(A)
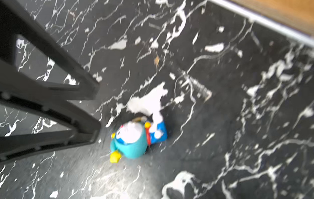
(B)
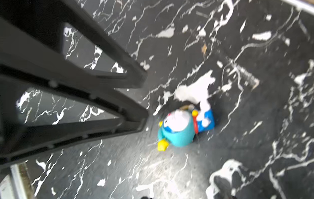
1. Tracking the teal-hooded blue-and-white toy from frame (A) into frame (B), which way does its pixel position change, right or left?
right
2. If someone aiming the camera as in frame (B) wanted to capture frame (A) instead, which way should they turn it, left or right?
right
